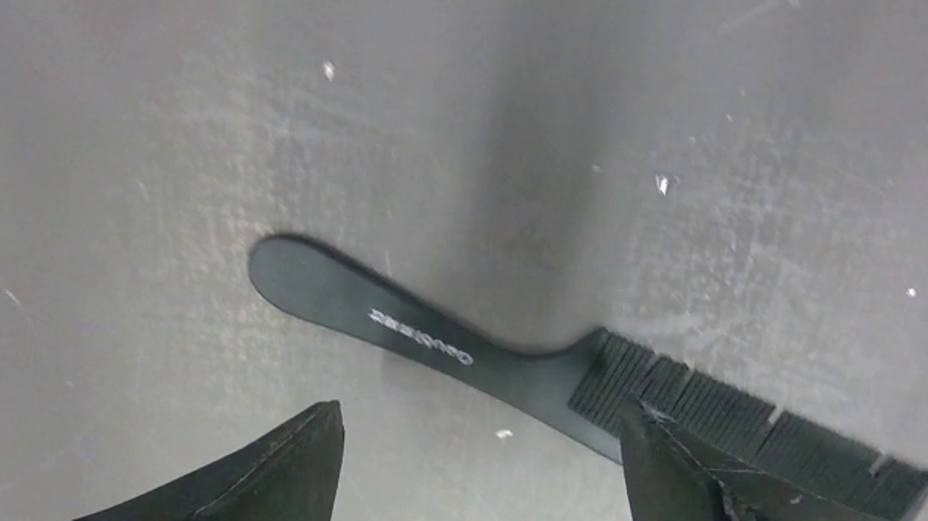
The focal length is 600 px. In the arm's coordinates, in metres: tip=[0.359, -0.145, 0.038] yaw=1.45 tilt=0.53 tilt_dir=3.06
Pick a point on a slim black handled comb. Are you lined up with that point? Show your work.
Slim black handled comb: at (575, 388)
Where the gripper would land: (481, 380)
Gap right in the picture ≈ 0.026 m
Gap up in the picture ≈ -0.002 m
Picture right, in the arm's axes = (cos(yaw), sin(yaw)) = (cos(1.45), sin(1.45)) = (0.121, 0.993)
Picture up, in the arm's axes = (-sin(yaw), cos(yaw)) = (-0.993, 0.121)
Move = gap right × picture right + gap up × picture up = 0.026 × (0.121, 0.993) + (-0.002) × (-0.993, 0.121) = (0.005, 0.026) m
Target = tip + move = (0.359, -0.145) + (0.005, 0.026) = (0.364, -0.119) m
Distance to move = √(0.005² + 0.026²) = 0.026 m
Lined up (within 0.02 m)? 0.026 ≥ 0.02, so no
